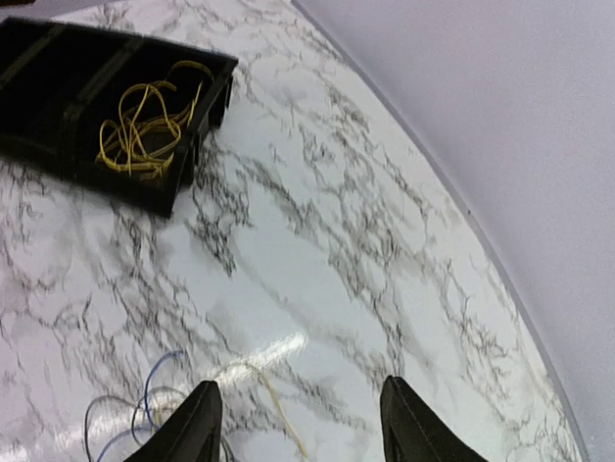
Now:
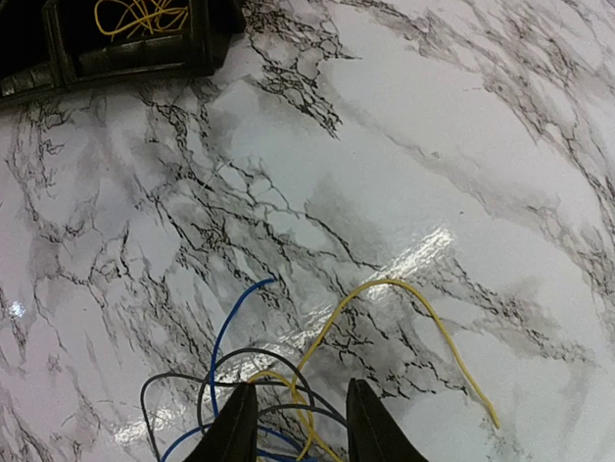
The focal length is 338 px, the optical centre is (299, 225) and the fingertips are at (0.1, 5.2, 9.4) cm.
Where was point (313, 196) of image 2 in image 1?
[211, 310]
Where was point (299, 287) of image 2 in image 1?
[195, 359]
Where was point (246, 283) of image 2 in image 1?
[165, 351]
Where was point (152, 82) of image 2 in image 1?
[121, 196]
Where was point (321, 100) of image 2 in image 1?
[227, 250]
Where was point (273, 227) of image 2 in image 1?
[186, 322]
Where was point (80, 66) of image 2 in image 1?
[78, 166]
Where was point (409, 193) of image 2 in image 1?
[266, 318]
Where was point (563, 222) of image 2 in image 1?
[358, 348]
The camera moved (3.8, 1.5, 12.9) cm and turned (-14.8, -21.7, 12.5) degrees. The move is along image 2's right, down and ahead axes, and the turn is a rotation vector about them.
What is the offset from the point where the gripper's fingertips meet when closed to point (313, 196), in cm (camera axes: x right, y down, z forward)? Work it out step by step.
In image 1: (211, 310)
Lens distortion: too large to triangulate
Estimated depth: about 17.3 cm
Right of the camera = (x - centre x) * depth / focal length = (313 - 299) * 17.3 / 338 = 0.7 cm
Down from the camera = (y - centre y) * depth / focal length = (196 - 225) * 17.3 / 338 = -1.5 cm
Offset = (right, down, depth) - fingertips = (0.7, -1.5, 17.3) - (0.1, 5.2, 9.4) = (0.6, -6.7, 7.9) cm
Would the fingertips close on that exact spot? no
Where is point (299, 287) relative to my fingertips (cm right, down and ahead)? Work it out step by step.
In image 1: (195, 359)
Lens distortion: too large to triangulate
Estimated depth: about 16.4 cm
Right of the camera = (x - centre x) * depth / focal length = (299 - 299) * 16.4 / 338 = 0.0 cm
Down from the camera = (y - centre y) * depth / focal length = (287 - 225) * 16.4 / 338 = 3.0 cm
Offset = (right, down, depth) - fingertips = (0.0, 3.0, 16.4) - (0.1, 5.2, 9.4) = (-0.1, -2.2, 7.0) cm
Would the fingertips close on that exact spot? no
